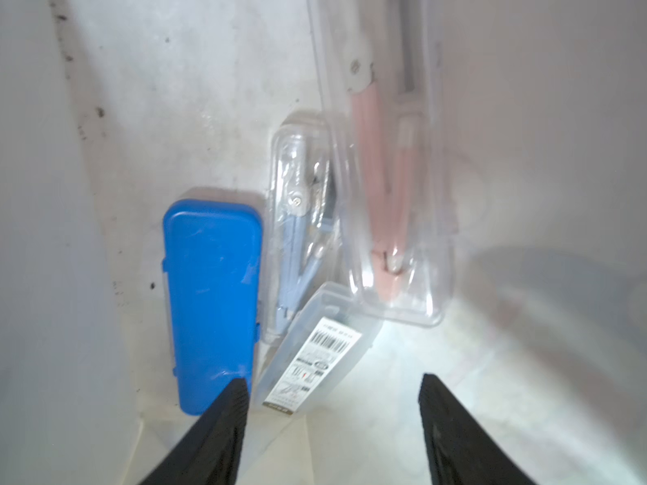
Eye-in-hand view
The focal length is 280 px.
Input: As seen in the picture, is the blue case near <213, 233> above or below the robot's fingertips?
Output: above
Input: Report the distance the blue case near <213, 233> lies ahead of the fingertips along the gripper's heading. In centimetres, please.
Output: about 7.7 cm
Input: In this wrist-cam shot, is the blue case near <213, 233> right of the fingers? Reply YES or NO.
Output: NO
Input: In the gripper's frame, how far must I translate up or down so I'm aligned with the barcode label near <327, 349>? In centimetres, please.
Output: down: 5.2 cm
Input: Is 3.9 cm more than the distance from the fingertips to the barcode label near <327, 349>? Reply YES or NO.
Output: NO
